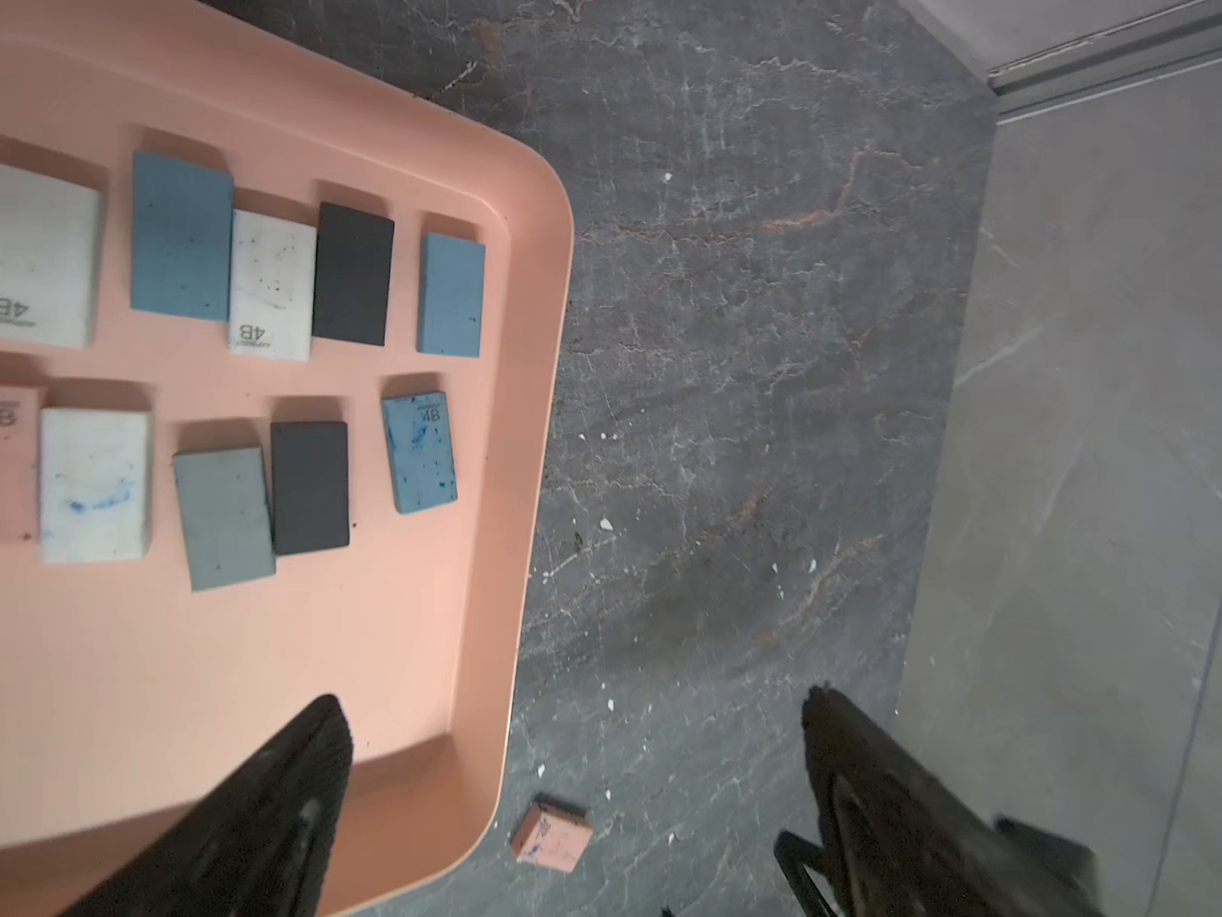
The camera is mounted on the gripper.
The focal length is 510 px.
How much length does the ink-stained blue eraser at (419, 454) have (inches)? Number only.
1.7

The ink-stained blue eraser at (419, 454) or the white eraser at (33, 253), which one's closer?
white eraser

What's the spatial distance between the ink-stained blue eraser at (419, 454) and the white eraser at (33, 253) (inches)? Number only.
4.7

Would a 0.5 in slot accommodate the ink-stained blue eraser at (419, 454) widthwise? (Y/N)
N.

